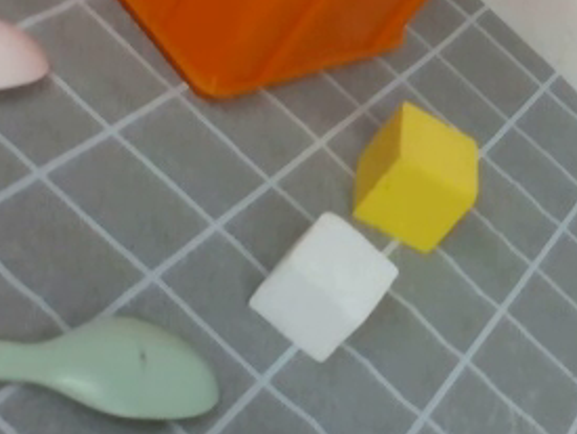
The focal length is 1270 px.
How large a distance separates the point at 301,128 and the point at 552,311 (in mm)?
127

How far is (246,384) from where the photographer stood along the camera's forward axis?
1.310 feet

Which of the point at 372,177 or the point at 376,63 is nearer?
the point at 372,177

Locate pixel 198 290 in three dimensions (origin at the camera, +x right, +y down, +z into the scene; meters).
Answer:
(-0.029, 0.024, 0.415)

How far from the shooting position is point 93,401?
35.5 centimetres

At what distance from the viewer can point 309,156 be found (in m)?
0.493

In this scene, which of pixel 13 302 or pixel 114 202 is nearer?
pixel 13 302

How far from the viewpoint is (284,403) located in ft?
1.321

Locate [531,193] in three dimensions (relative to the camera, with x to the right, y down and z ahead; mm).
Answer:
(108, -10, 560)

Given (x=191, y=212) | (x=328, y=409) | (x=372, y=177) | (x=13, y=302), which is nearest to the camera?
(x=13, y=302)

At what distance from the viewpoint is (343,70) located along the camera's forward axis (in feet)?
1.776

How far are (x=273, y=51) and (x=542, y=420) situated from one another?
0.557 ft

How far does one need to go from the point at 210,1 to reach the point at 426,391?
0.523 ft

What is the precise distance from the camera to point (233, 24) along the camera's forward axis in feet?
1.511

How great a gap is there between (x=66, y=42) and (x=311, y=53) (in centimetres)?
9.8

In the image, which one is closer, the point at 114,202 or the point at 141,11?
the point at 114,202

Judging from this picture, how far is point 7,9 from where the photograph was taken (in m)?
0.457

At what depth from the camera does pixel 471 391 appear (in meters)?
0.454

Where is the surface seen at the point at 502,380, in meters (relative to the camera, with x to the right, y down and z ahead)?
(0.080, 0.061, 0.467)

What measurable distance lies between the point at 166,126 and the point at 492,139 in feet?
0.578

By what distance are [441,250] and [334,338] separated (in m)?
0.099

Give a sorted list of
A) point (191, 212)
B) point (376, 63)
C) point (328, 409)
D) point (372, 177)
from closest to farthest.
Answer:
point (328, 409) < point (191, 212) < point (372, 177) < point (376, 63)

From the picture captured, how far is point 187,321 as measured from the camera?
15.91 inches
